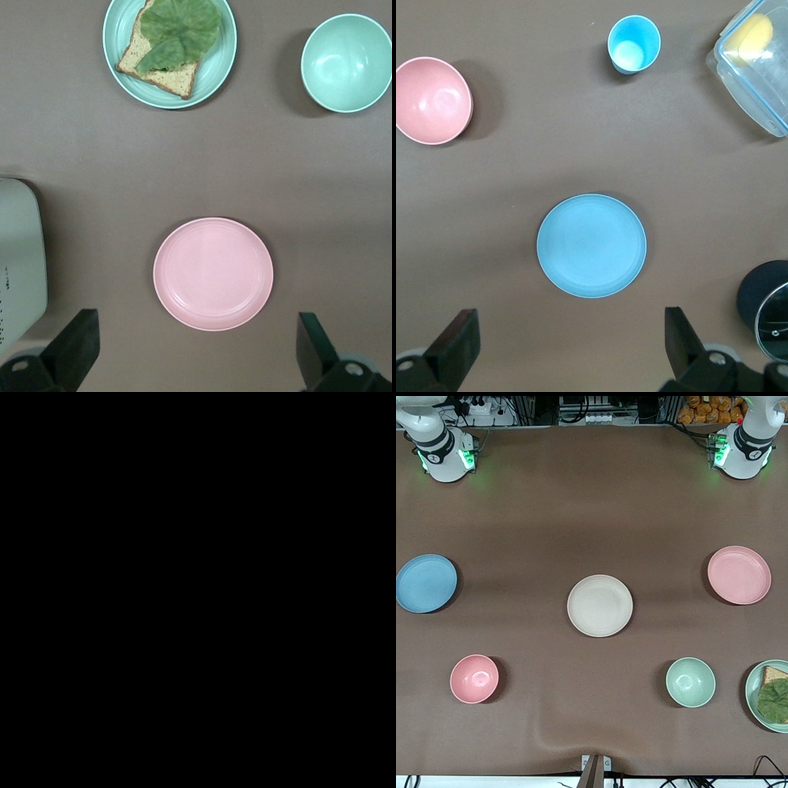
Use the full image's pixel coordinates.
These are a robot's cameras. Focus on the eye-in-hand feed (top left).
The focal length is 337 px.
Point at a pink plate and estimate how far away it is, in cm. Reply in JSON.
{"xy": [214, 274], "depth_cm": 57.3}
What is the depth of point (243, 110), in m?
0.532
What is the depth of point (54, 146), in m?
0.538
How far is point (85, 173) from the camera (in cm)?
54.6
